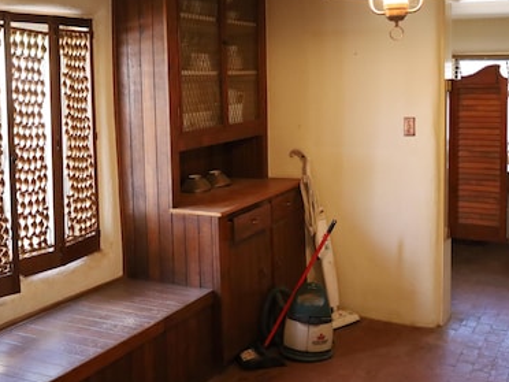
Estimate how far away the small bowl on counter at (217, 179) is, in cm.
387.5
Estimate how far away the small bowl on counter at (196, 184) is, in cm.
368.8
